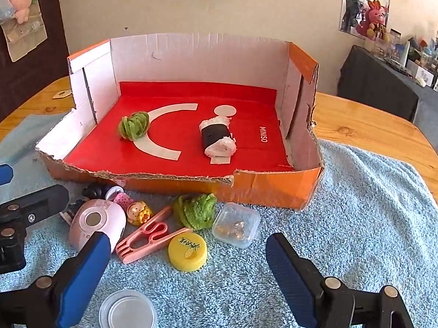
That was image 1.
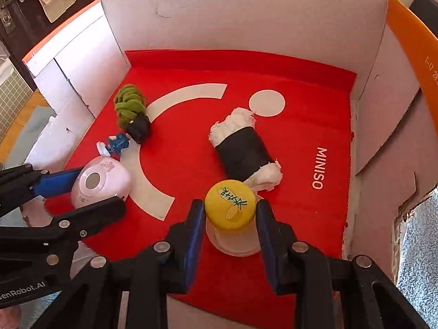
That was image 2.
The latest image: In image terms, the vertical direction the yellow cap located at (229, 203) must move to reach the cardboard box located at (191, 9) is up.
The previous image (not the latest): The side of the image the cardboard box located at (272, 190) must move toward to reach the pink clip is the left.
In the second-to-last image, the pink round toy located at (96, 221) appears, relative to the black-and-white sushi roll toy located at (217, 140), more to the left.
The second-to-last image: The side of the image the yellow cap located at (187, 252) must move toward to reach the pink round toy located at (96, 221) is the left.
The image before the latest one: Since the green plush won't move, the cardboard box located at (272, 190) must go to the left in the image to meet it.
